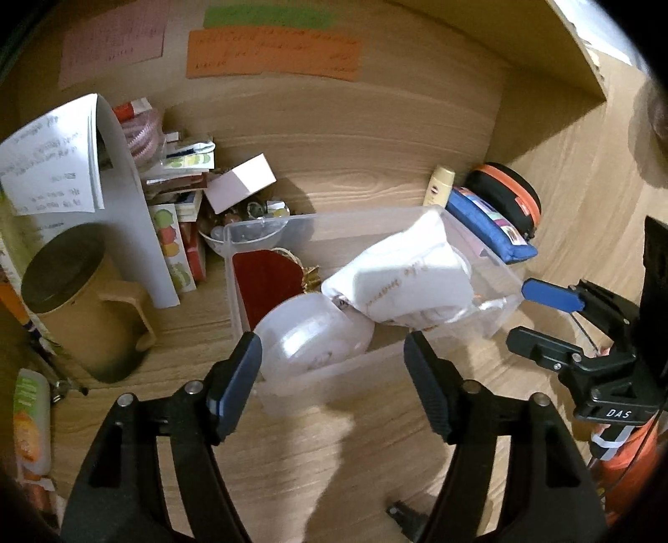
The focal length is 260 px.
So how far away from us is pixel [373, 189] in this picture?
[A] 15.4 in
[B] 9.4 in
[A] 15.4 in
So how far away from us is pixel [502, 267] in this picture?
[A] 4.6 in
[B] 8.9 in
[B] 8.9 in
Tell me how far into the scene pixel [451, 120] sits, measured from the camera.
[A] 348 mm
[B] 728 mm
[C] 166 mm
[A] 348 mm
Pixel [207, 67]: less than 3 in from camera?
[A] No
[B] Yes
[A] No
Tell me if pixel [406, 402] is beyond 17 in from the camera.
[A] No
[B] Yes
[A] No
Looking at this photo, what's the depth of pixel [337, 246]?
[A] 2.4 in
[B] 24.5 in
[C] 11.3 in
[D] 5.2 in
[C] 11.3 in
